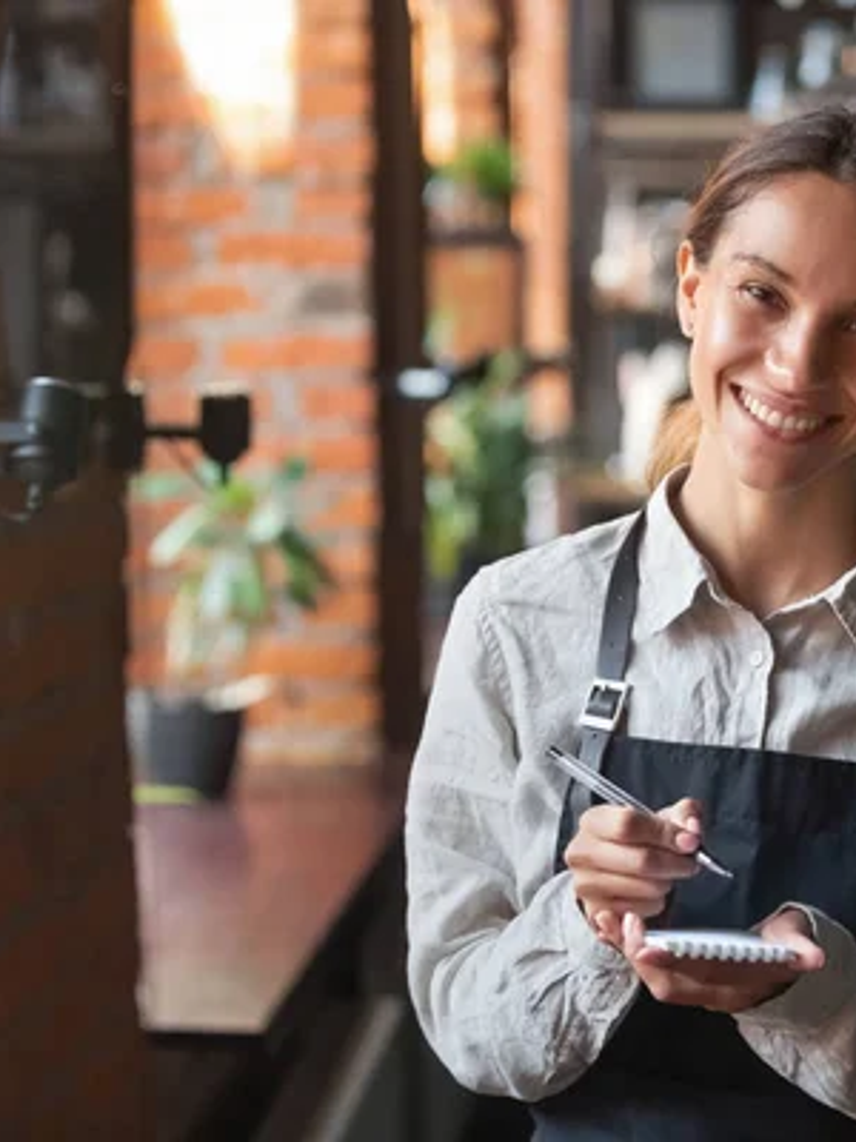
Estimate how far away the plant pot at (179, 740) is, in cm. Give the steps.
Opposite edges: (129, 742), (241, 742)
Actual size ≈ 17.0 cm
Apparent size = 241 - 129 = 112 px
Focal length ≈ 2280 px
Distance = focal length × actual size / apparent size = 2280 × 17.0 / 112 = 346.1 cm
